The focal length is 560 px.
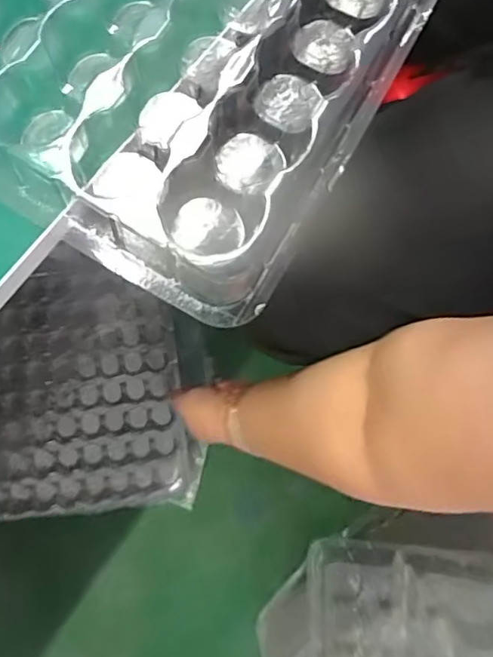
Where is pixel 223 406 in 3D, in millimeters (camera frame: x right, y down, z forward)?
(-28, 61, 575)

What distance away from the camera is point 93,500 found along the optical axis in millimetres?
866

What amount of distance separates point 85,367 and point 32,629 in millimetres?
455

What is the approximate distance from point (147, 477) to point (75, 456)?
0.108 m

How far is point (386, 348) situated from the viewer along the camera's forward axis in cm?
37.2

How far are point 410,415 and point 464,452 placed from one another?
32mm

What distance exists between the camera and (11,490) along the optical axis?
84.3 cm

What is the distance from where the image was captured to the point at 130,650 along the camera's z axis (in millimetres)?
949

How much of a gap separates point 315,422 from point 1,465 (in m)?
0.599

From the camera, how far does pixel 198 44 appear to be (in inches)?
9.37

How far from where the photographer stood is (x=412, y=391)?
34.3 centimetres

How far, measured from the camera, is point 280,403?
1.463ft

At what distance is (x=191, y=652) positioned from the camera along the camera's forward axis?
0.976m

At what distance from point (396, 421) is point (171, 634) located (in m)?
0.742

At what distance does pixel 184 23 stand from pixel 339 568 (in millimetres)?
525

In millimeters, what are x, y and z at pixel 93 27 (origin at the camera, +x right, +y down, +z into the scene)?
(-74, -147, 236)

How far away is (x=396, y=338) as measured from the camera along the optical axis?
0.377 metres

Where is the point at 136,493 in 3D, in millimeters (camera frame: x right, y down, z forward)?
(-169, 212, 884)

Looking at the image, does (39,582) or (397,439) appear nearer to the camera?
(397,439)
